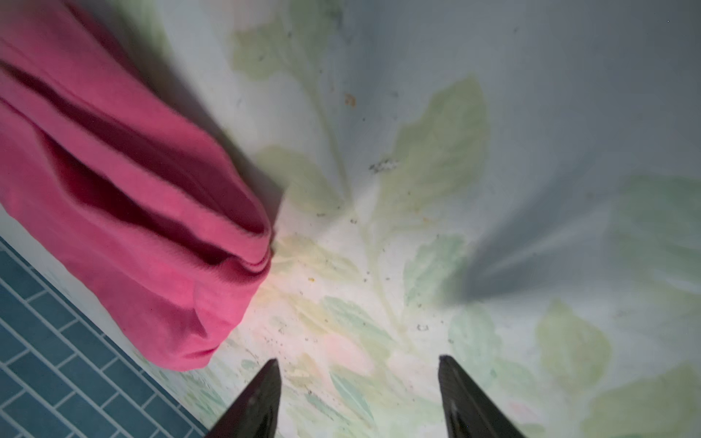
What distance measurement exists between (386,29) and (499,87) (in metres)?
0.035

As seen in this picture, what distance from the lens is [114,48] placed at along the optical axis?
0.355 feet

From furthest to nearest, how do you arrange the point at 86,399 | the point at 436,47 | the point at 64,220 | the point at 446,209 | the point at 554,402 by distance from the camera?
1. the point at 86,399
2. the point at 64,220
3. the point at 554,402
4. the point at 446,209
5. the point at 436,47

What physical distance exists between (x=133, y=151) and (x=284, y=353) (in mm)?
166

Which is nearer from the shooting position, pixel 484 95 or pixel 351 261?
pixel 484 95

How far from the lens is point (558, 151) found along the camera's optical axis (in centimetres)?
6.7

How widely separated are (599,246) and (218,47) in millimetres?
146

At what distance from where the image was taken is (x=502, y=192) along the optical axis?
0.078 metres

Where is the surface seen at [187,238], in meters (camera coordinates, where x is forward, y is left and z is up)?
(0.118, 0.079, -0.007)

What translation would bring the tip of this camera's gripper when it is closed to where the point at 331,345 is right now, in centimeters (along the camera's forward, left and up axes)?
(7.1, 1.4, -2.6)

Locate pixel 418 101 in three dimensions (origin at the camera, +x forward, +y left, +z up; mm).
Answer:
(76, -21, 35)

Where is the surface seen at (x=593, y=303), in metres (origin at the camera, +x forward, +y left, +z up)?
(0.083, -0.081, -0.025)

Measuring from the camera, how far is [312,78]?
8.6 centimetres

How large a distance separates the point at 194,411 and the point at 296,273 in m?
0.628

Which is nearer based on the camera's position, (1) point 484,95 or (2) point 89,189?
(1) point 484,95

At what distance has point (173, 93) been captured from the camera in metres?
0.117

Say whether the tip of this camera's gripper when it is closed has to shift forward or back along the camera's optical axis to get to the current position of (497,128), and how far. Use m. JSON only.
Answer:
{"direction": "back", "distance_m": 0.024}

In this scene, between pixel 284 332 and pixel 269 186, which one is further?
pixel 284 332

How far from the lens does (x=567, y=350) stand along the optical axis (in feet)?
0.311

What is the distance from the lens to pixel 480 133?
7.3 cm

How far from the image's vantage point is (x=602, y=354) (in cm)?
9.0

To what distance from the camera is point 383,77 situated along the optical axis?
0.077 m

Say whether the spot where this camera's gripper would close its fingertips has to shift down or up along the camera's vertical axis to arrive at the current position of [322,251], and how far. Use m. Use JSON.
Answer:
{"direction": "up", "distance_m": 0.037}

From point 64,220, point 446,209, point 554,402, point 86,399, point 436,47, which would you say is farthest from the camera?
point 86,399

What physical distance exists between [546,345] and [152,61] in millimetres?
204

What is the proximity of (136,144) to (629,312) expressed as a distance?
19.5 cm

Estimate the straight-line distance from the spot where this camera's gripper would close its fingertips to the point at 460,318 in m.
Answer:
0.051
